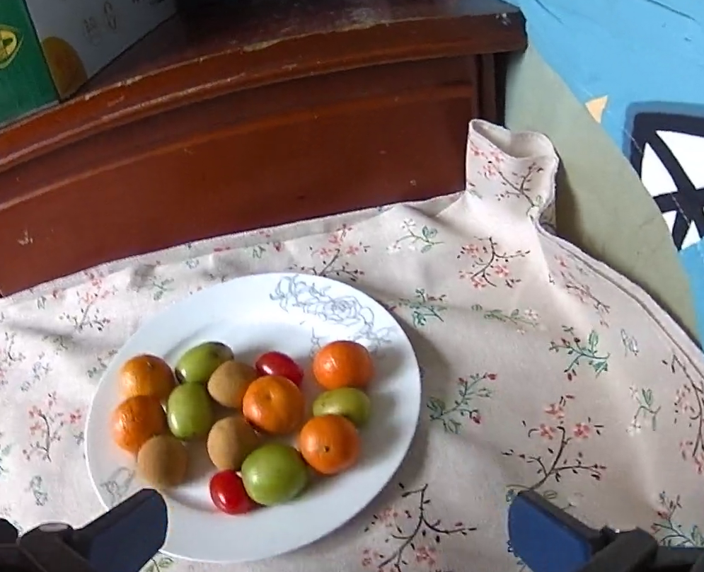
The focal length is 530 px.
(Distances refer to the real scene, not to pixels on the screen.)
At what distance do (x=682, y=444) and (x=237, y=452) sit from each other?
0.729 ft

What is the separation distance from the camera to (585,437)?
0.857 ft

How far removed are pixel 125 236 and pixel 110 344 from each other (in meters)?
0.090

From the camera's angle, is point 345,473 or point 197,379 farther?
point 197,379

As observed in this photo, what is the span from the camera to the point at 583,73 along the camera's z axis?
251mm

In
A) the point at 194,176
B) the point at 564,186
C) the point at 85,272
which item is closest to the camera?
the point at 564,186

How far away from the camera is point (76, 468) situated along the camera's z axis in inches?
11.22

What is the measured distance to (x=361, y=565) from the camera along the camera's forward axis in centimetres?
22.3

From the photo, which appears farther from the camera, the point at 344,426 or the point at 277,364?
the point at 277,364

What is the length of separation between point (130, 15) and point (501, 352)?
1.381 ft

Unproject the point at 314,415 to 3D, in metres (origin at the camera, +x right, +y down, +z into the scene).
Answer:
(-0.020, 0.068, 0.274)

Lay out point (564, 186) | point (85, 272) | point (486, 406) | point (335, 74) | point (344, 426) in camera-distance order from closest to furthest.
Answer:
1. point (344, 426)
2. point (486, 406)
3. point (564, 186)
4. point (335, 74)
5. point (85, 272)

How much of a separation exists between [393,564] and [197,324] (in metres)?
0.211

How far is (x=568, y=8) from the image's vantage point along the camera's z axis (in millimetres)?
246

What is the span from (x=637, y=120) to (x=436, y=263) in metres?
0.190

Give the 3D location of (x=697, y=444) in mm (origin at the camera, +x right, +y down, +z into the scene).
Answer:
(154, 64, 189)

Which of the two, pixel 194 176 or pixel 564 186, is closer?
pixel 564 186

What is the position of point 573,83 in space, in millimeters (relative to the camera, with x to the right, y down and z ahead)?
(124, -118, 265)

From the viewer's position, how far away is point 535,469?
0.249m

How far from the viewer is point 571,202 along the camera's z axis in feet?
0.999

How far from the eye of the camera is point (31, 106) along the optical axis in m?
0.299

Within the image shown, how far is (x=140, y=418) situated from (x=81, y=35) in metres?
0.279

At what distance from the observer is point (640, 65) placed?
0.656 ft
